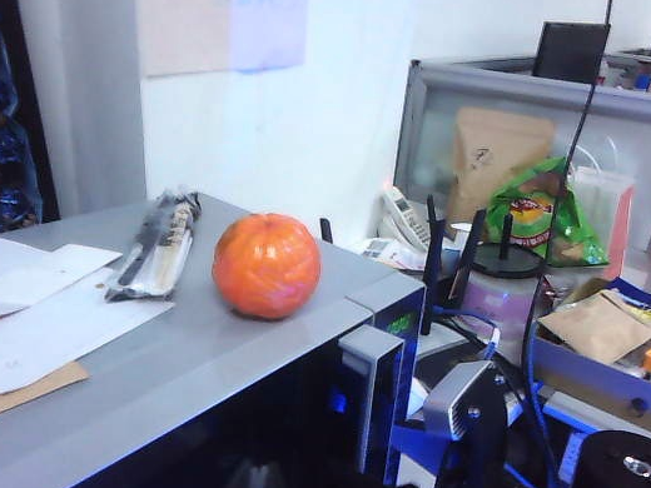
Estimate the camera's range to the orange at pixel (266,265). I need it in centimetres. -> 37.1 cm
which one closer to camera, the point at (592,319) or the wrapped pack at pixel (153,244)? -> The wrapped pack at pixel (153,244)
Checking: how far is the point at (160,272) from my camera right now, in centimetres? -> 44.3 cm
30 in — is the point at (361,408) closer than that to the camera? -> Yes
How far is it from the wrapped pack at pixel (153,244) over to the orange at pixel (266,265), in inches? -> 6.3 in
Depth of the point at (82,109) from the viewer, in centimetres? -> 80.6 cm
